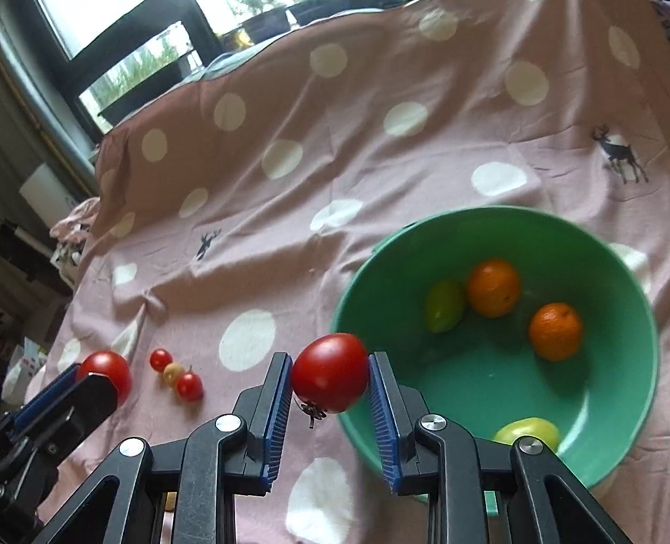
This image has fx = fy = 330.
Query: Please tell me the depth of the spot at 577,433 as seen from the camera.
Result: around 6.1 in
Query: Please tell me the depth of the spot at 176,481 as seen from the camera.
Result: around 2.4 in
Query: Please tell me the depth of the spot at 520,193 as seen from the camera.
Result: around 12.1 in
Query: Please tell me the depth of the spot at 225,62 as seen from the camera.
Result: around 21.8 in
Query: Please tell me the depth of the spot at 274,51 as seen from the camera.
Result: around 19.1 in
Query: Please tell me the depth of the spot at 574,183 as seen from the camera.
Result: around 12.0 in
